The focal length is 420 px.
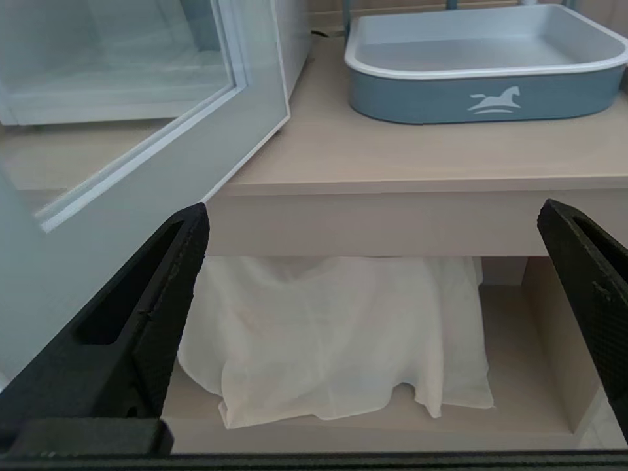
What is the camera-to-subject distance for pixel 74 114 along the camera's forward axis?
56.1cm

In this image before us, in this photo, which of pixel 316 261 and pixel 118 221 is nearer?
pixel 118 221

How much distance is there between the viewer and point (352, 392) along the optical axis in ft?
2.38

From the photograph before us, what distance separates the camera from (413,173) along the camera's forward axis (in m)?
0.41

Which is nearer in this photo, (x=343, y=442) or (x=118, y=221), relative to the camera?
(x=118, y=221)

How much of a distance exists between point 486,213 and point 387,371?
1.289 feet

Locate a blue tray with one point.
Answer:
(483, 66)

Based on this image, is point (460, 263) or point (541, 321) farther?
point (541, 321)

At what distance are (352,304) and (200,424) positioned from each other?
1.254 feet

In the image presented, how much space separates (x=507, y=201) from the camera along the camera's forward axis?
0.41 m

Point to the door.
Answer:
[116, 163]

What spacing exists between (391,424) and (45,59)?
30.21 inches

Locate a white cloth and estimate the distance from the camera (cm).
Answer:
(332, 333), 67.3 cm

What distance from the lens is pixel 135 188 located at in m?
0.28

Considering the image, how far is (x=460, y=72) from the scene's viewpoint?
45.6cm

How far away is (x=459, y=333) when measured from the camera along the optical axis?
68.9 cm

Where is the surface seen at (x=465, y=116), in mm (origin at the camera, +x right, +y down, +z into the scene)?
(175, -137, 480)

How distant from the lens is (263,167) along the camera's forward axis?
453mm

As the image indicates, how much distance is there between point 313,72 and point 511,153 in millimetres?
371

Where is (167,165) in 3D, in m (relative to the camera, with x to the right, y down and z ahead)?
(-0.103, -0.050, 0.309)
